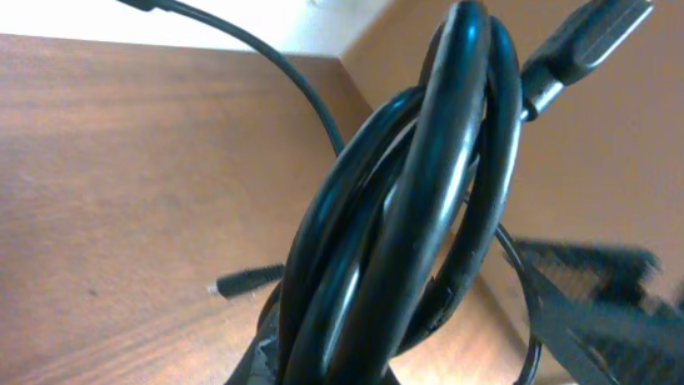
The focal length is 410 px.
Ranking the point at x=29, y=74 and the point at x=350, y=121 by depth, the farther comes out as the point at x=350, y=121.
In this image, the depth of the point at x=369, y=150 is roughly 75 mm.
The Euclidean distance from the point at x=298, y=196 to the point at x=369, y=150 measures 573 mm.
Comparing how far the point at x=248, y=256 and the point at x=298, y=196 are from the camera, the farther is the point at x=298, y=196.
